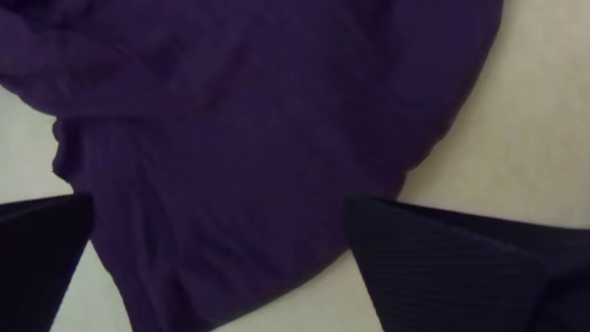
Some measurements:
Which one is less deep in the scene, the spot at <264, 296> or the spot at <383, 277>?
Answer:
The spot at <383, 277> is closest.
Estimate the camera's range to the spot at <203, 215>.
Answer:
19.9 cm.
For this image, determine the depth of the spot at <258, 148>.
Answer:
Roughly 19.2 cm.
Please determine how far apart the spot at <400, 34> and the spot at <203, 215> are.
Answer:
Somewhere around 12.8 cm.
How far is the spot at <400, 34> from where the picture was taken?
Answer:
It's roughly 17.9 cm from the lens.
